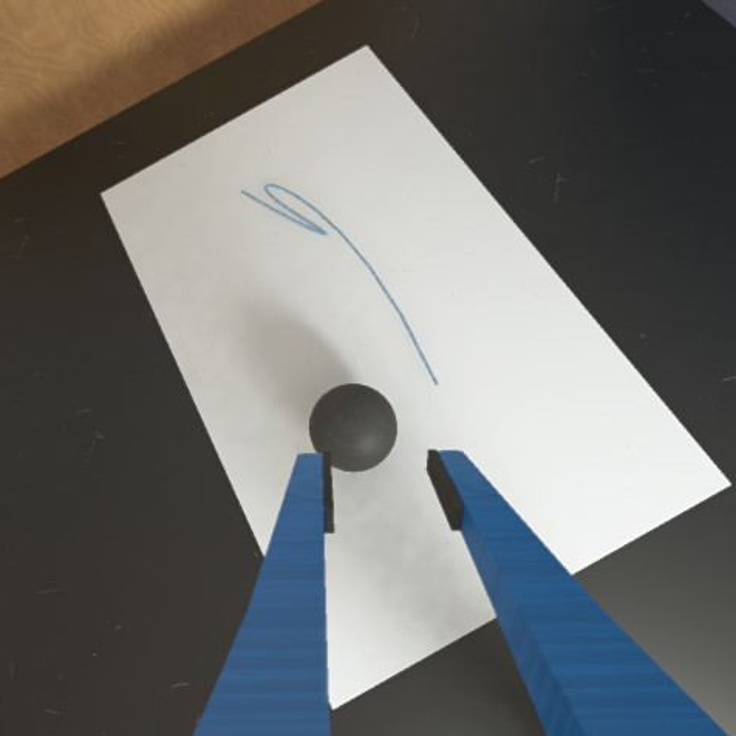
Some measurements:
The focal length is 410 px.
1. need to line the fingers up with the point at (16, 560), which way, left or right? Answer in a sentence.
To bring the tool in line with the point at (16, 560), nudge it left.
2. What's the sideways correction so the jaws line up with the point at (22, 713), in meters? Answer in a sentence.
The side-to-side move that centers the gripper on the point at (22, 713) is 0.249 meters to the left.
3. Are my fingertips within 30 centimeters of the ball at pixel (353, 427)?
Yes
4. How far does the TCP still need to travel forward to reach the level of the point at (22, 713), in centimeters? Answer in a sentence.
Looking down the gripper's axis, the fingertips are behind the point at (22, 713) by 10.1 centimeters.
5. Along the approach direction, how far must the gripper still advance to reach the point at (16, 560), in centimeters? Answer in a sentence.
The approach depth from the fingertips to the point at (16, 560) is about 17.1 centimeters.
